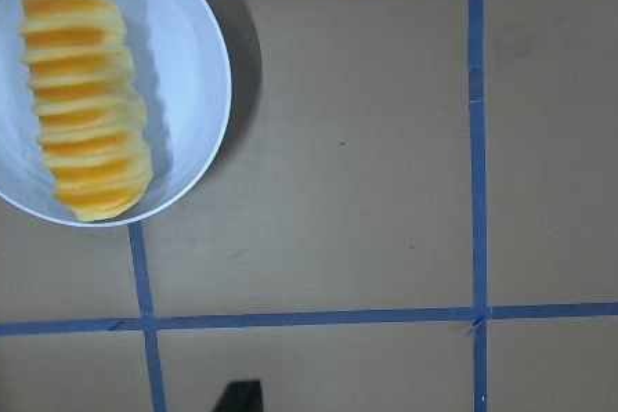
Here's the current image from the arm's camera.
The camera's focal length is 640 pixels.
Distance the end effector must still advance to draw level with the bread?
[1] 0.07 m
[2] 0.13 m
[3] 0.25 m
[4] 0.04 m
3
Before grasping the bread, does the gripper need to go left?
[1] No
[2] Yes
2
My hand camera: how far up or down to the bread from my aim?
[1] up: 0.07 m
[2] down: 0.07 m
1
